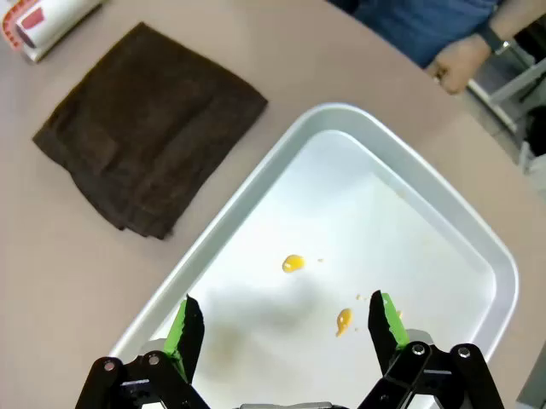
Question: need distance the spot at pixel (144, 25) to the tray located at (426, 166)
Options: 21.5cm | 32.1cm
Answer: 32.1cm

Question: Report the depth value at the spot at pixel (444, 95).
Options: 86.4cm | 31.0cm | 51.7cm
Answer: 31.0cm

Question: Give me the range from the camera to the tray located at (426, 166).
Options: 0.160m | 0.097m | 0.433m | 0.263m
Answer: 0.263m

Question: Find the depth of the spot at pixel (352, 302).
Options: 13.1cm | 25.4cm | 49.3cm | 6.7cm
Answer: 25.4cm

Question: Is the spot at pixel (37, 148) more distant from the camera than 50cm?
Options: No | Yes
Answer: No

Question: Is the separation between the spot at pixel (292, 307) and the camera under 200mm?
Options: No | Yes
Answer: No

